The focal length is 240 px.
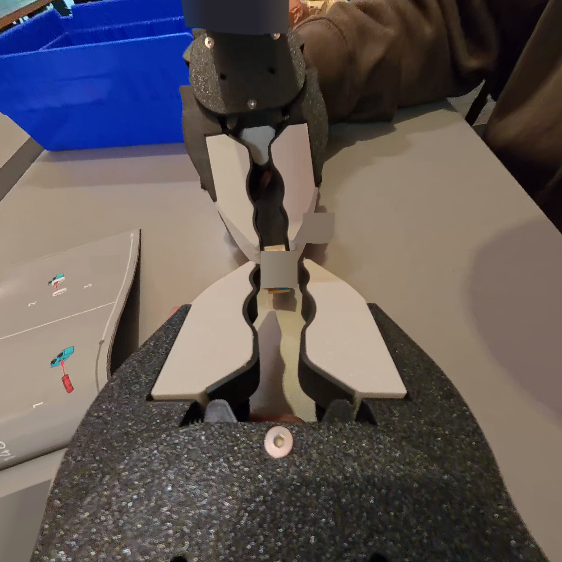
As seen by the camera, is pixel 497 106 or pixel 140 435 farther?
pixel 497 106

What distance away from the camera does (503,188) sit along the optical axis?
21.9cm

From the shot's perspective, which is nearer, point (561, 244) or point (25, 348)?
point (25, 348)

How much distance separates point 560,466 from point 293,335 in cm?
15.1

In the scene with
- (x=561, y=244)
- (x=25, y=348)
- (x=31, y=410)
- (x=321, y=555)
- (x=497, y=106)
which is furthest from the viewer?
(x=497, y=106)

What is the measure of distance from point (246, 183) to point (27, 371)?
17.9cm

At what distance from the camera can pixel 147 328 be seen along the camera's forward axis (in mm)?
182

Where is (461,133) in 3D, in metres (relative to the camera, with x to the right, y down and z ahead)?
(0.204, -0.166, 0.267)

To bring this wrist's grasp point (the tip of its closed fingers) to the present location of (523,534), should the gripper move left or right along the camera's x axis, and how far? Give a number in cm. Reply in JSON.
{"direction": "right", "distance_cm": 4.3}

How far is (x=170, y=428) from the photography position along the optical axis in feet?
0.182

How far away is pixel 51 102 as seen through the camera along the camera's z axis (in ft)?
0.908

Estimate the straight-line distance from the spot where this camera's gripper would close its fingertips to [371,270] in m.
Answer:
0.086

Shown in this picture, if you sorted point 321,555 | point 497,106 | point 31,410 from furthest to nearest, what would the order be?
point 497,106
point 31,410
point 321,555

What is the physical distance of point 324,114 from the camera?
0.506ft

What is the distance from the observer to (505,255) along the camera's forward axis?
183 mm

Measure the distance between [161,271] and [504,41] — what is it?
0.431 meters

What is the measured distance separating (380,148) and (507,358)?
234 millimetres

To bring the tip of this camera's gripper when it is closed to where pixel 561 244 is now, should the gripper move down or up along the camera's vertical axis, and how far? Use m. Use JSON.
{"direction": "up", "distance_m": 0.019}

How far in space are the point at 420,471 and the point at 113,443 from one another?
0.213 feet

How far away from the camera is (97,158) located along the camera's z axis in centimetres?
31.9

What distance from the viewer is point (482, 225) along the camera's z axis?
19.9 cm

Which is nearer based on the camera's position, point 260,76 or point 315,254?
point 260,76

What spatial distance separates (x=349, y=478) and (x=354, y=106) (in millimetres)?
344

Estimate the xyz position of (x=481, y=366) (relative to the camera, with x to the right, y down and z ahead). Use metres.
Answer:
(0.124, 0.053, 0.146)

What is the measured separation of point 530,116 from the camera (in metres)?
0.215

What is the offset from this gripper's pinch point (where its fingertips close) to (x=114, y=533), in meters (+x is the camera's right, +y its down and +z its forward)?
(-0.026, 0.050, -0.106)

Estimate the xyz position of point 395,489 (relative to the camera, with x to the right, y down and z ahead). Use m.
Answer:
(0.021, 0.038, 0.043)
